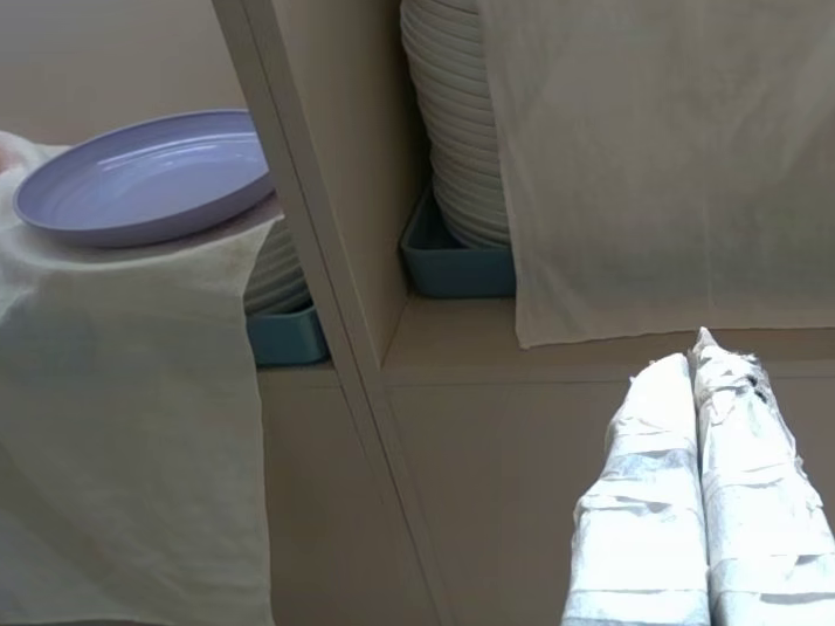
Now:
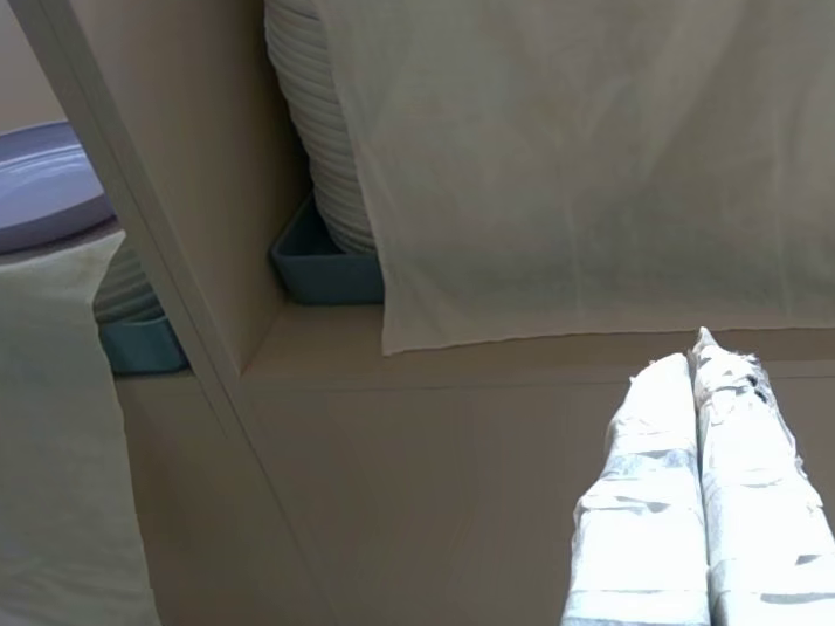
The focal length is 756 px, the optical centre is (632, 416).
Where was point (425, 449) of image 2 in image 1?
[553, 444]
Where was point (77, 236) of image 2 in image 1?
[218, 228]
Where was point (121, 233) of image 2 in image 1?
[266, 225]
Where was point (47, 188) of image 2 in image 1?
[173, 181]
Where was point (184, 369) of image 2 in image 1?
[323, 361]
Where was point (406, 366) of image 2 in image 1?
[543, 361]
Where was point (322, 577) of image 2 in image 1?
[431, 571]
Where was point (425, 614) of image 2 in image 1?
[527, 609]
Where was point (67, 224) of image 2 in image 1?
[210, 216]
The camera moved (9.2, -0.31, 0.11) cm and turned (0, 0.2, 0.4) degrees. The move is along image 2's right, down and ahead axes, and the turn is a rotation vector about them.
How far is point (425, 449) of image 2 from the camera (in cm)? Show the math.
Match in image 1: (553, 444)
Lens distortion: small
Corrected for the turn = (553, 444) rotated by (0, -0.2, -0.4) degrees = (551, 445)
Disparity in x = 551 − 425 = 126 px
Pixels from centre = 551 − 632 = -81 px
Depth = (focal length × move right − pixels from centre × move ahead) / disparity = (756 × 9.2 − (-81) × 0.11) / 126 = (6955.2 − (-8.91)) / 126 = 6964.11 / 126 = 55.3 cm
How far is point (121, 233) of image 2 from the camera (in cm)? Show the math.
Match in image 1: (266, 225)
Lens distortion: small
Corrected for the turn = (266, 225) rotated by (0, -0.2, -0.4) degrees = (261, 227)
Disparity in x = 261 − 121 = 140 px
Pixels from centre = 261 − 632 = -371 px
Depth = (focal length × move right − pixels from centre × move ahead) / disparity = (756 × 9.2 − (-371) × 0.11) / 140 = (6955.2 − (-40.81)) / 140 = 6996.01 / 140 = 50.0 cm
